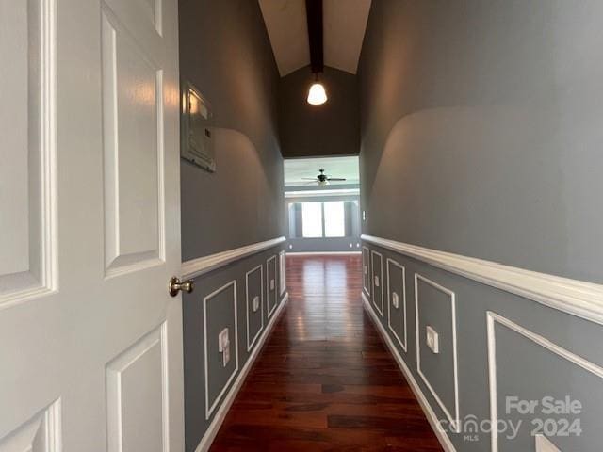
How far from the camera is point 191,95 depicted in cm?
126

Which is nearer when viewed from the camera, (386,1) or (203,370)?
(203,370)

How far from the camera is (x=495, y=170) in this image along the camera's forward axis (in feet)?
3.05

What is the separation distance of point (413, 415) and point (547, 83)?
66.6 inches

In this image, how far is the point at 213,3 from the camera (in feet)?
5.11

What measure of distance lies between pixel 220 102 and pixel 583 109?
1.60m

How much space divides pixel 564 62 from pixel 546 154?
0.21m

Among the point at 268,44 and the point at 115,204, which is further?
the point at 268,44

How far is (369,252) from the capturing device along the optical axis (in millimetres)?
3348

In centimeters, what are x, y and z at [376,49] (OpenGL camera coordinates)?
(69, 163, -260)

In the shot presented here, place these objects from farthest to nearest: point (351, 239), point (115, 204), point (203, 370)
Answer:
point (351, 239), point (203, 370), point (115, 204)

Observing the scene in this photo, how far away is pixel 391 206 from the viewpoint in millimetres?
2252

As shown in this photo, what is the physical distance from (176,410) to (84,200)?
766 millimetres

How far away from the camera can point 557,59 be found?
2.22ft

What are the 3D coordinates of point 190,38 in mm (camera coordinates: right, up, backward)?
(-503, 855, -1280)

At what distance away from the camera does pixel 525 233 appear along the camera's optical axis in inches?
31.5

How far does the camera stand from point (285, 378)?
2012 millimetres

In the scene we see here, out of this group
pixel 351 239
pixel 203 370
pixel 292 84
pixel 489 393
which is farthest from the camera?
pixel 351 239

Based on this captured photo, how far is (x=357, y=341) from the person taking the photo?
2.58 m

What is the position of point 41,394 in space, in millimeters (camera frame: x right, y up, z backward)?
(-416, -270, -452)

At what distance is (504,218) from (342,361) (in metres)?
1.76

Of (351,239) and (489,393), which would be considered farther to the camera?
(351,239)

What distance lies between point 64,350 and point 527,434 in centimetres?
122
